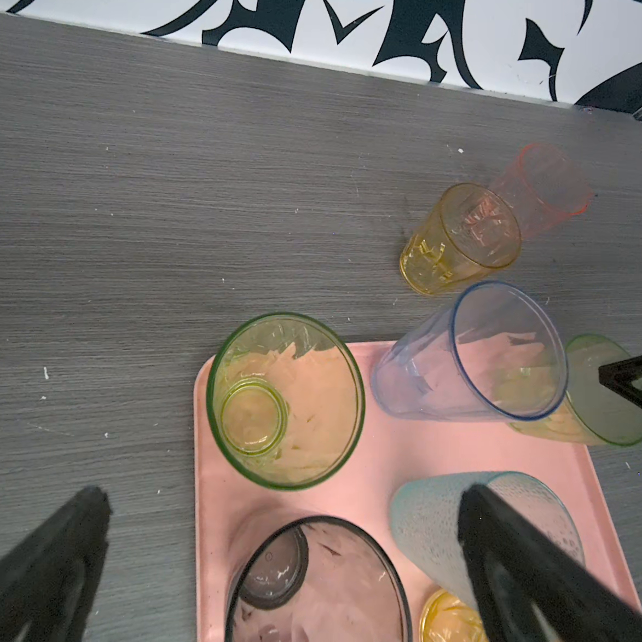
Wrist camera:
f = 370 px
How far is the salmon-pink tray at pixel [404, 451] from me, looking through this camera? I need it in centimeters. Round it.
34

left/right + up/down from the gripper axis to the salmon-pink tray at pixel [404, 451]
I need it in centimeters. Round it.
right 12; down 18

